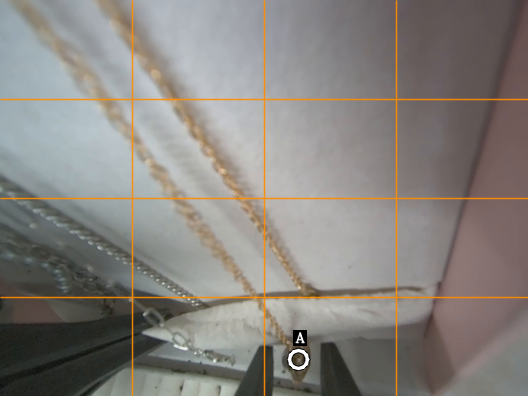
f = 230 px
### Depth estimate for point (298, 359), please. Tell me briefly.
Measured from the camera, point (298, 359) is 9.4 centimetres away.

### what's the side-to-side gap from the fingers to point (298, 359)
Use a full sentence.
The off-center distance of point (298, 359) from the gripper centerline is 0.1 centimetres to the right.

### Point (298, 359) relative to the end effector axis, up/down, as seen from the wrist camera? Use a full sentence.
In the gripper's frame, point (298, 359)'s up/down displacement from the approach line is 0.3 centimetres down.

